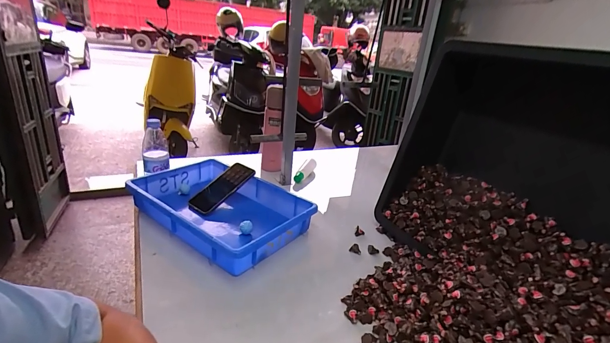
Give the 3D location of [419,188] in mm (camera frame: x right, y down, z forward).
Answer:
(251, 37, 696)

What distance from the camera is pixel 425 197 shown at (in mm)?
680

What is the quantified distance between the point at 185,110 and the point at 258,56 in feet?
2.22

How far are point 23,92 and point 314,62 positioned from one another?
1.79 meters

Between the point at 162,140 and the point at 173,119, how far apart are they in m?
1.58

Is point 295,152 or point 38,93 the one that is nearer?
point 295,152

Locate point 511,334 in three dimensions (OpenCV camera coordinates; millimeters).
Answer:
(267, 211, 412)

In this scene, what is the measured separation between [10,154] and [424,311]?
5.746ft

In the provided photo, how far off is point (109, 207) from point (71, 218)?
7.90 inches

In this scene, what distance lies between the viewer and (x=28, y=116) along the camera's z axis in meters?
1.44

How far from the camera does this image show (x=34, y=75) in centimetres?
150.1

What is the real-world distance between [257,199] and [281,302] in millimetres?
314

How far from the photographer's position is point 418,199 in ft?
2.25

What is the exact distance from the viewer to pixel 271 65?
272.7 cm

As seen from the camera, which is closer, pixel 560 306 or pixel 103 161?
pixel 560 306

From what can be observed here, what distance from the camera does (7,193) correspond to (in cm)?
144.7

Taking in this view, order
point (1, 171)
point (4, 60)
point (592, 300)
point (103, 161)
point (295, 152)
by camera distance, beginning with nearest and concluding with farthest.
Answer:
1. point (592, 300)
2. point (295, 152)
3. point (4, 60)
4. point (1, 171)
5. point (103, 161)

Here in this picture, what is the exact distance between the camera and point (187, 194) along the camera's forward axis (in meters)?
0.78

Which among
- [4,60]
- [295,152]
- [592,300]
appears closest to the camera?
[592,300]

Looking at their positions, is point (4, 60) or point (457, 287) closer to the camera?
point (457, 287)

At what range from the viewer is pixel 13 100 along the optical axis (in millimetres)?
1345

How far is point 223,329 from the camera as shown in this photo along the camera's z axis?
45.1 cm

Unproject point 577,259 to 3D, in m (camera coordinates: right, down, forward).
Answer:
(0.418, 0.135, 0.489)
